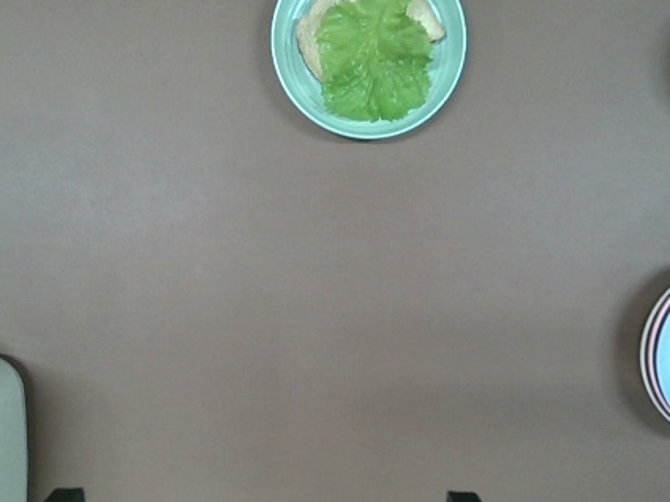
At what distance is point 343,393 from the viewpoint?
2.151 feet

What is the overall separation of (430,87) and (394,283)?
205mm

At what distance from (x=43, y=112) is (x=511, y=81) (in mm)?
490

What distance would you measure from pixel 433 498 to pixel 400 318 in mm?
204

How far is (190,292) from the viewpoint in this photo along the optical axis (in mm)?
644

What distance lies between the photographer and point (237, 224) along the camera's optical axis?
648mm

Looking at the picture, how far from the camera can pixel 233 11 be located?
0.646 metres

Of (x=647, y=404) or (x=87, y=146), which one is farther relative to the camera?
(x=647, y=404)

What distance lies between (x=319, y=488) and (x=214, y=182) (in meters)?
0.351

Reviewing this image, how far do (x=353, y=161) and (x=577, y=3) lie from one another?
0.286 m

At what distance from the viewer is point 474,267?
26.17 inches

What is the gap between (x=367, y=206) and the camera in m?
0.657

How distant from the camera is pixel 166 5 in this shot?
2.104 feet

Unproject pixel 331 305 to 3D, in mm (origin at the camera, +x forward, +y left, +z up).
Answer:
(654, 5, -59)

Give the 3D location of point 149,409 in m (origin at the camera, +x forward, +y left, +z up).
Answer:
(0.642, 0.201, -0.172)

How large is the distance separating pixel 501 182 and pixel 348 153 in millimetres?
166

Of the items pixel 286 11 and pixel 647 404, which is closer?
pixel 286 11

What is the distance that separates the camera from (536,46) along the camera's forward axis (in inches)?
26.27

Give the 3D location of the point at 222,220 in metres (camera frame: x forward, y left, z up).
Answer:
(0.647, 0.120, 0.032)

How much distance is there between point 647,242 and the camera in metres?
0.677
